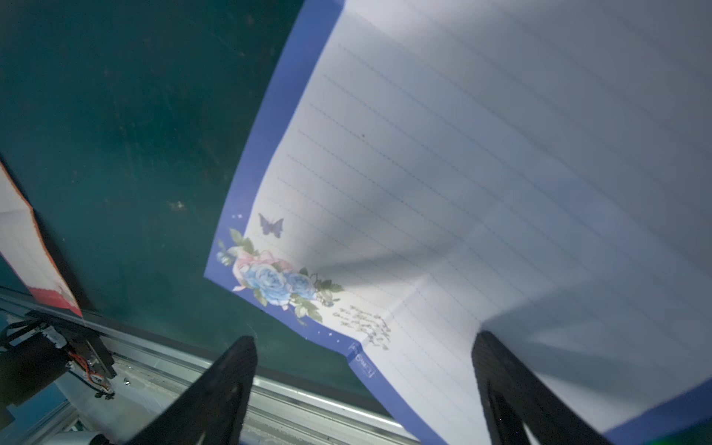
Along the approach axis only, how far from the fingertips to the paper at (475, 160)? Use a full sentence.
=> To be level with the paper at (475, 160), the gripper must still advance 1.3 centimetres.
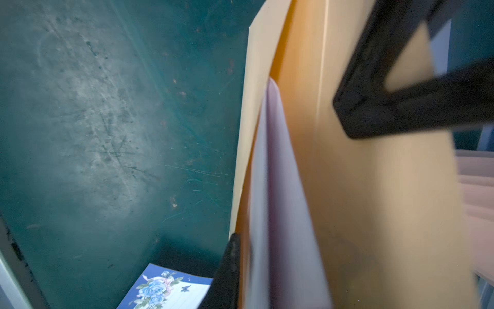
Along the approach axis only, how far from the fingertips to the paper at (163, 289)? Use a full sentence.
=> To be level with the paper at (163, 289), the gripper must still advance 3.7 centimetres.
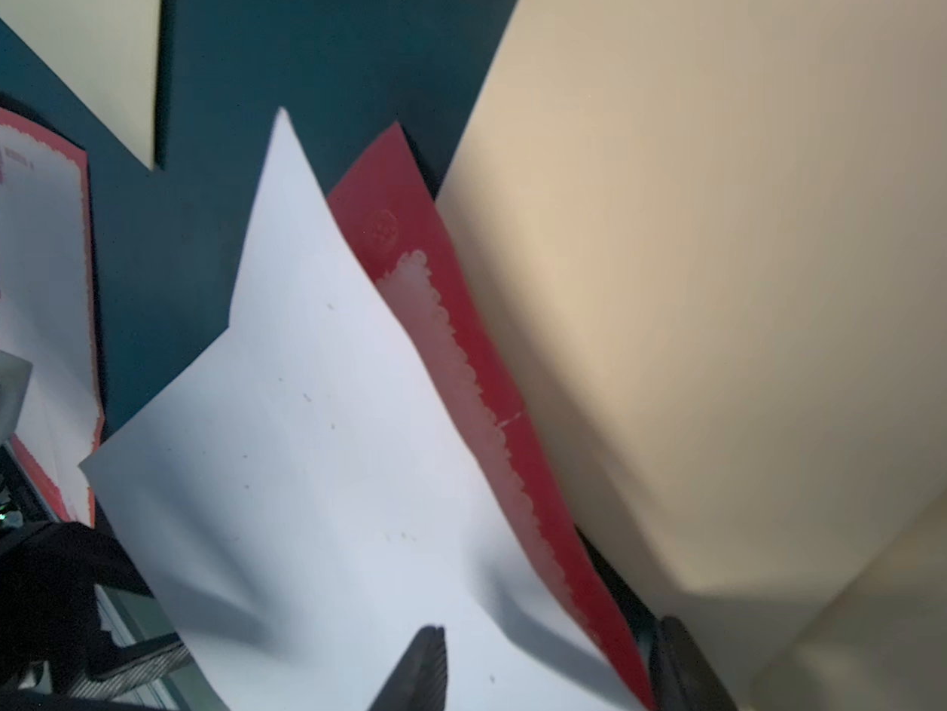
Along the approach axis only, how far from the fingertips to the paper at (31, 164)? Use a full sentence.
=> To be level with the paper at (31, 164), the gripper must still advance 19.9 centimetres.
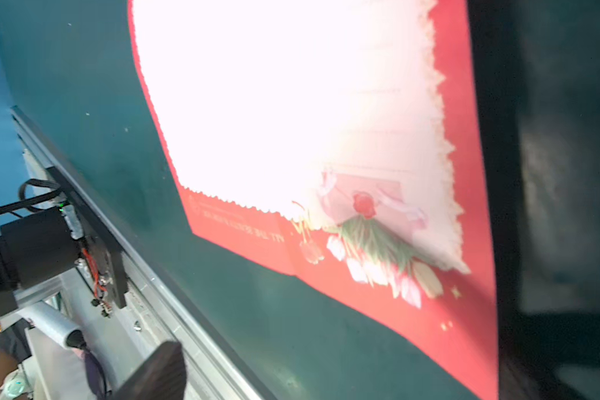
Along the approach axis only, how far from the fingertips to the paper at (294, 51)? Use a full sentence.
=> To be level with the paper at (294, 51), the gripper must still advance 4.9 centimetres.
